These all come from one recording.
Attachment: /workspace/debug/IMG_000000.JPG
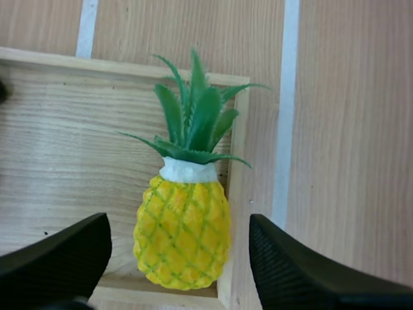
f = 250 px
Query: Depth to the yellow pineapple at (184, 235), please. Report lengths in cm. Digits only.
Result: 12.7
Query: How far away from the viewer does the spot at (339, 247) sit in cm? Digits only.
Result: 19.5
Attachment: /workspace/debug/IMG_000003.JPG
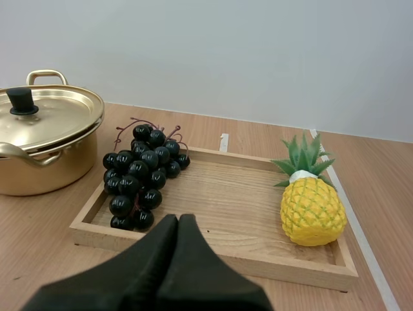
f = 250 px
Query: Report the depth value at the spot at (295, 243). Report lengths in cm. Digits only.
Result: 25.5
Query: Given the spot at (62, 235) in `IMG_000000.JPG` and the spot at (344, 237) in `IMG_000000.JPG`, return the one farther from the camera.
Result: spot at (344, 237) in `IMG_000000.JPG`
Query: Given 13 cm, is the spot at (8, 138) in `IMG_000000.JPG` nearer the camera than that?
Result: No.
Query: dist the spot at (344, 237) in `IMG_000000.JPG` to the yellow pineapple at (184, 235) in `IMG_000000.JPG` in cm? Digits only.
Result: 14.0
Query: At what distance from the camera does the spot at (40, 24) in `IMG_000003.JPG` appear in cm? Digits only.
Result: 42.3
